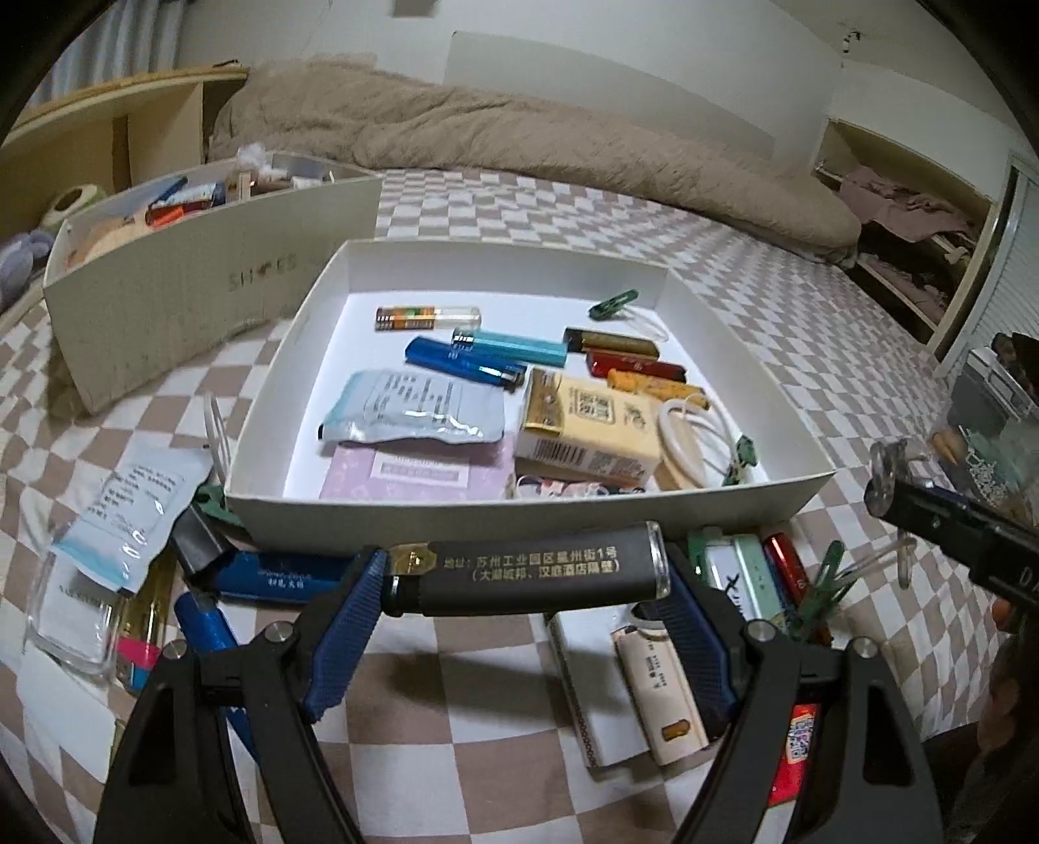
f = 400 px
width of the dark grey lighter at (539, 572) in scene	2.0cm
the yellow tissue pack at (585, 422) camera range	19.9cm
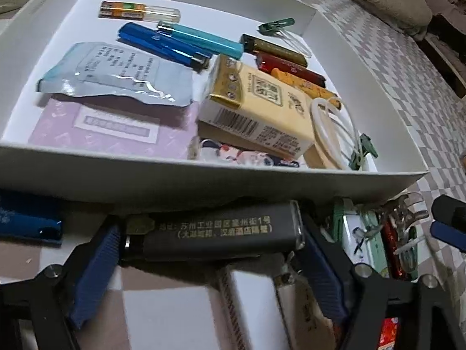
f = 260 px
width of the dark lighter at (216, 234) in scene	2.0cm
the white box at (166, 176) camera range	9.4cm
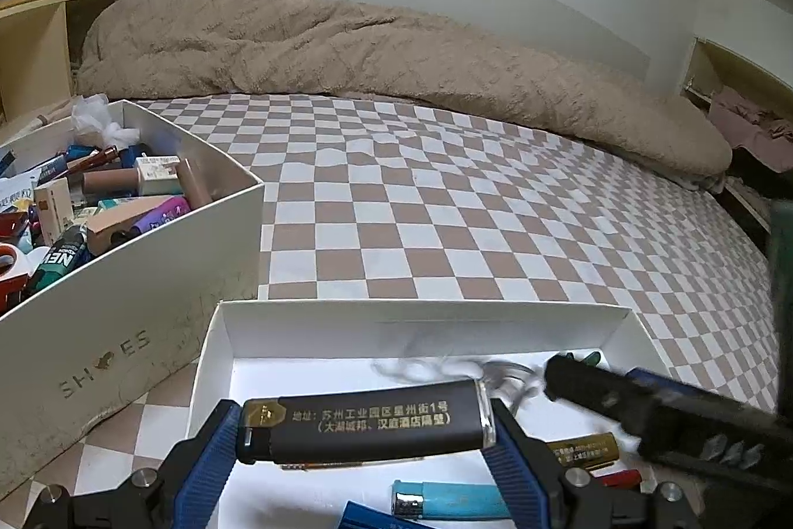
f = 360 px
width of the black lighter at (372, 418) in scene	2.2cm
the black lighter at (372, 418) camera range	10.1cm
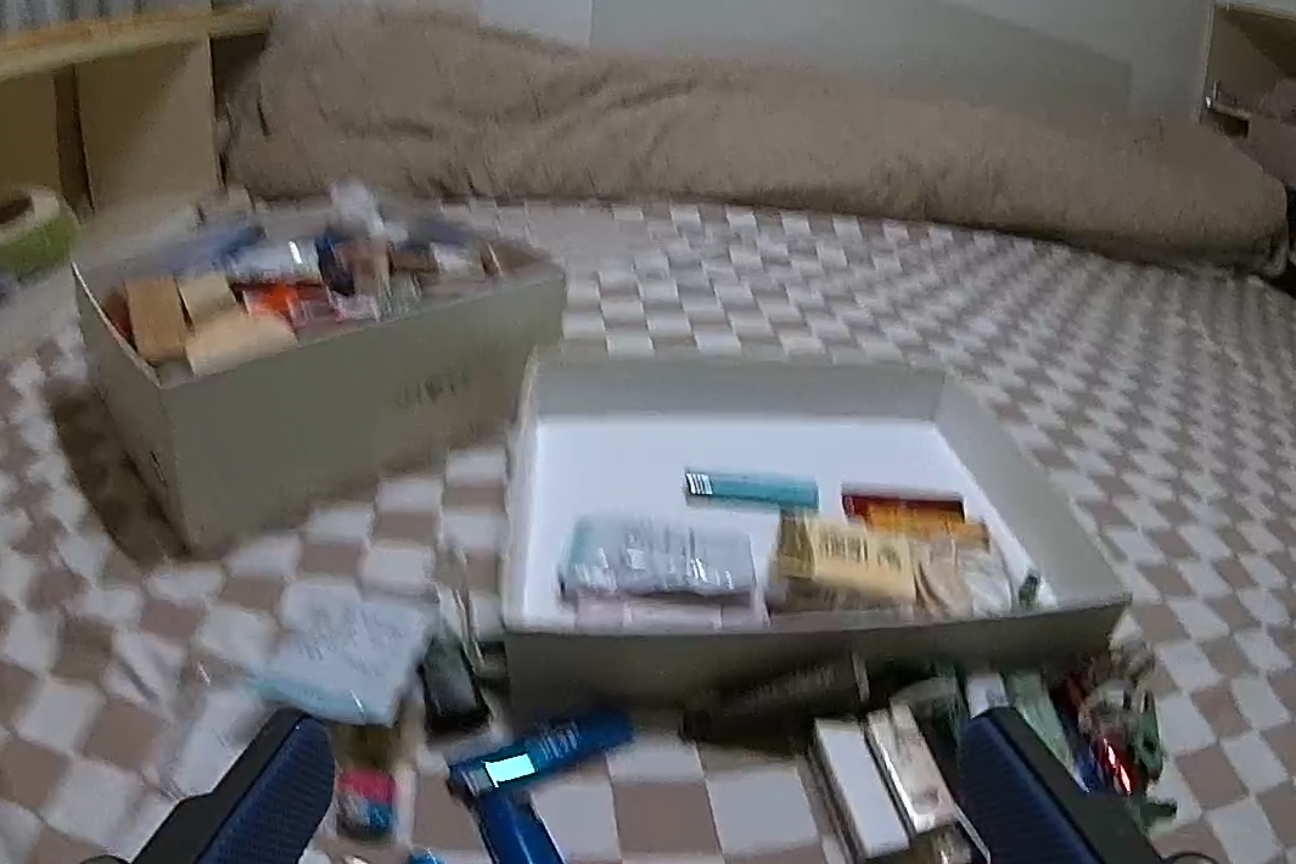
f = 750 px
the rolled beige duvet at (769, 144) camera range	101.7cm
